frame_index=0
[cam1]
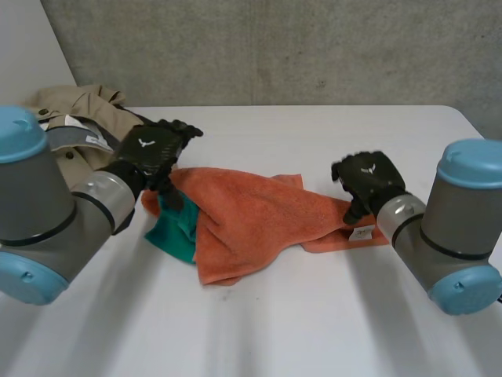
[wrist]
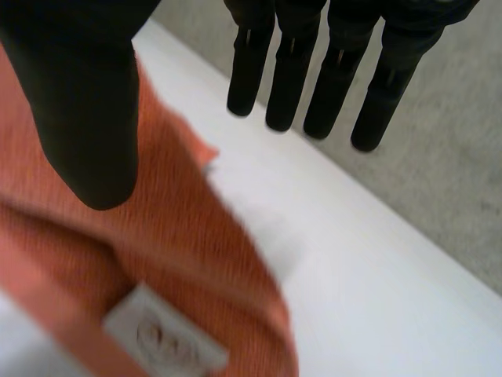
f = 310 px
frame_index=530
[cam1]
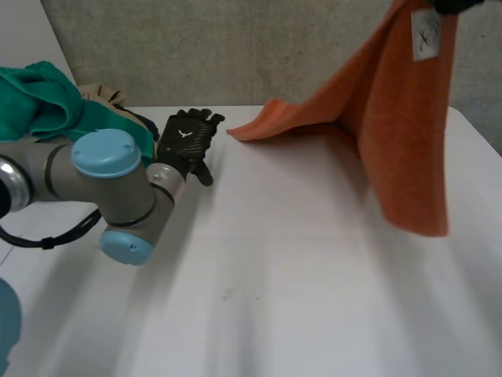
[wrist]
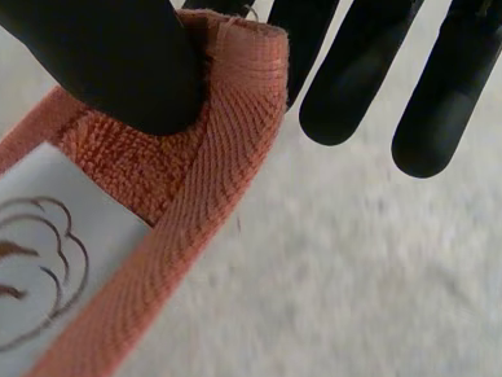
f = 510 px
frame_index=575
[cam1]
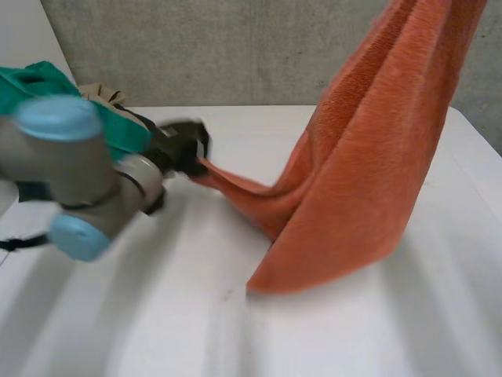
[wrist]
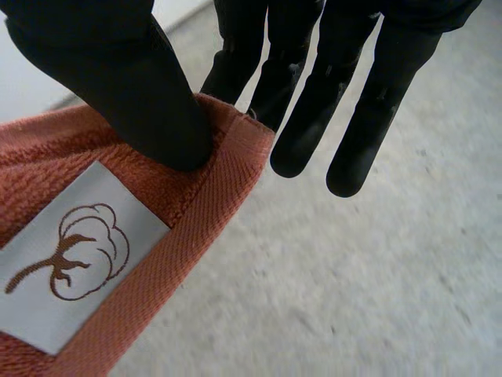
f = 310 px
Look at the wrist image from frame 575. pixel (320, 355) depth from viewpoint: 62 centimeters
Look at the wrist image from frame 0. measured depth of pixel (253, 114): 64 centimeters
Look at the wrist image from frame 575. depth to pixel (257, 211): 74 centimeters
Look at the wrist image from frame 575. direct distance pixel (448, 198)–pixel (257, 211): 45 centimeters
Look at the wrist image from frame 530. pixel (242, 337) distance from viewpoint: 64 centimeters
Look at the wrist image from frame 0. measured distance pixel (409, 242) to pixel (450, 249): 9 centimeters
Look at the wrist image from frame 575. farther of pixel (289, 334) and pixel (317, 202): pixel (317, 202)
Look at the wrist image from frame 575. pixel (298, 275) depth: 68 centimeters
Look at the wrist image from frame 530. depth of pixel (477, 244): 61 centimeters
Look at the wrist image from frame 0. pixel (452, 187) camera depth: 55 centimeters
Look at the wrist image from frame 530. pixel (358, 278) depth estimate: 63 centimeters
